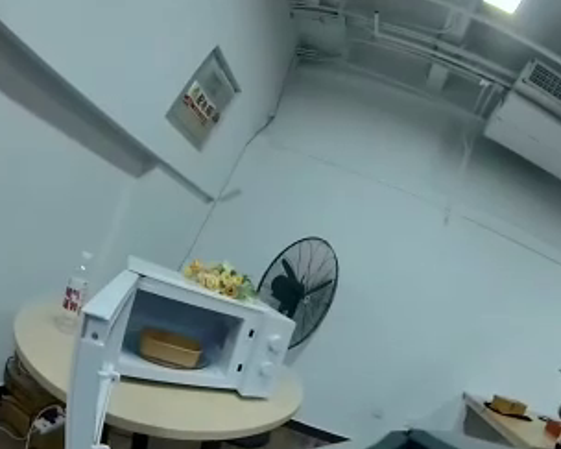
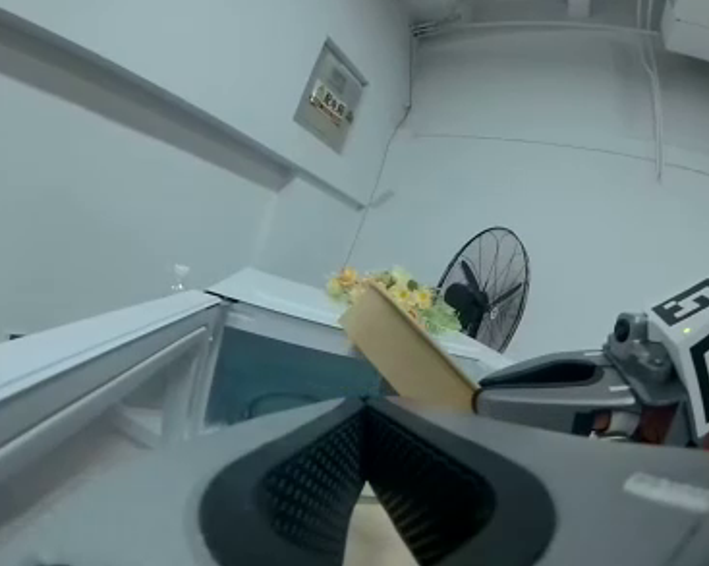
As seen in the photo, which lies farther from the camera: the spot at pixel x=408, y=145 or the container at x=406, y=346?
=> the spot at pixel x=408, y=145
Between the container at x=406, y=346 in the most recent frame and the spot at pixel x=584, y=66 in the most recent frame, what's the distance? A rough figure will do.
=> 2.3 meters
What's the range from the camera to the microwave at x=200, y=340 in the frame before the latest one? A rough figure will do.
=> 0.8 meters
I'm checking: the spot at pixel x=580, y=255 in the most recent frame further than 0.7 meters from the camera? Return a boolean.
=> true
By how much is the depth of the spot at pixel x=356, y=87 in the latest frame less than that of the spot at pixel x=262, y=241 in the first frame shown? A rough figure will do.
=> 0.7 meters
